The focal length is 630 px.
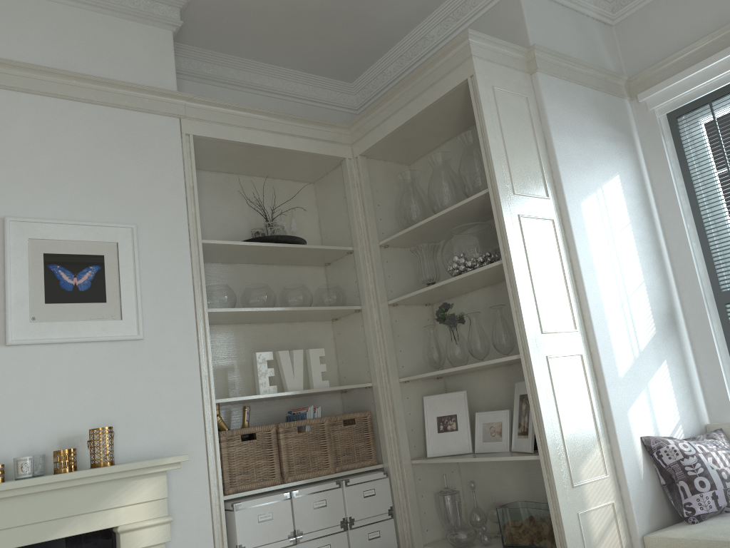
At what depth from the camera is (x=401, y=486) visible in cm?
315

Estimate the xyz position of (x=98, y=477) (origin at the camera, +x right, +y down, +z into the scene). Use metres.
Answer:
(-0.93, 0.71, 2.20)

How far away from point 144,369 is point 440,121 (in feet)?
6.08

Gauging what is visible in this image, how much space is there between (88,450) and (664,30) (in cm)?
341

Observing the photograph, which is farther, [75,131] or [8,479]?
[75,131]

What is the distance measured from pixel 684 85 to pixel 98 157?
2.86 m

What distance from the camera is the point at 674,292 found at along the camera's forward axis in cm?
322

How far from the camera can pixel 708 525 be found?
246cm

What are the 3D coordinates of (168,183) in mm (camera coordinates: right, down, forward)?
(-889, -411, 2860)

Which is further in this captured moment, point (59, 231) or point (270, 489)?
point (270, 489)

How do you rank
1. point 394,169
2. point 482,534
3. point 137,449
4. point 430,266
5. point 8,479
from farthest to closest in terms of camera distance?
1. point 394,169
2. point 430,266
3. point 482,534
4. point 137,449
5. point 8,479

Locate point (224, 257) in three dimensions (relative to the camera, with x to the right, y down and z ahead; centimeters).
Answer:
(-72, -8, 323)

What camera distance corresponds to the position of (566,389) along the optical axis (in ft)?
8.51

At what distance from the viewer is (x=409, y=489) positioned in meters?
3.12

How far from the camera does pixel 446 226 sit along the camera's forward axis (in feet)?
10.6

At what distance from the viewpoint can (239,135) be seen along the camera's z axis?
10.3 feet

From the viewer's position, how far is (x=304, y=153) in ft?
11.0

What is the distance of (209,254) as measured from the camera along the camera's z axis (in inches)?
123

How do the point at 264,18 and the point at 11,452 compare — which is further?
the point at 264,18

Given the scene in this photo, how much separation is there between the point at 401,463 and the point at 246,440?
2.55 ft

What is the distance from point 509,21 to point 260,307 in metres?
1.88

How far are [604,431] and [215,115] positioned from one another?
7.52 feet

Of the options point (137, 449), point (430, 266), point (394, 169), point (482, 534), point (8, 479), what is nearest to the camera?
point (8, 479)
